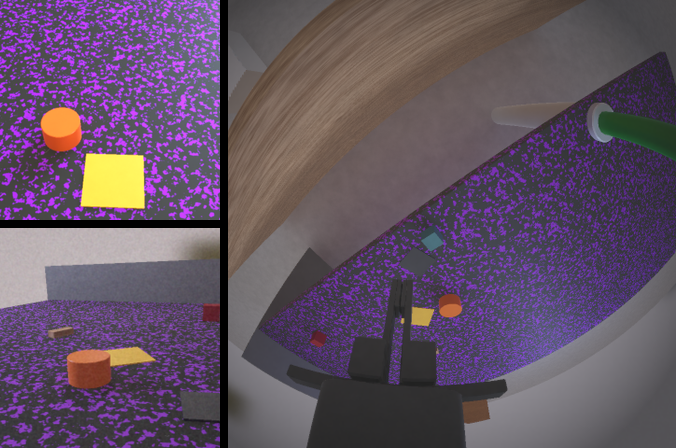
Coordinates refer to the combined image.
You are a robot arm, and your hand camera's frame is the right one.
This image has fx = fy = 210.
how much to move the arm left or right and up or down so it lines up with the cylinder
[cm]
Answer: 7.8cm right, then 32.3cm down
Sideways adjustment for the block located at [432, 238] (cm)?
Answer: 2.8cm right
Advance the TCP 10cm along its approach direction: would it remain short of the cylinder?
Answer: yep
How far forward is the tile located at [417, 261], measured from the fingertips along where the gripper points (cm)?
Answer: ~28.4cm
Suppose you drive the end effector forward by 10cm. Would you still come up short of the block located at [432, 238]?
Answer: yep
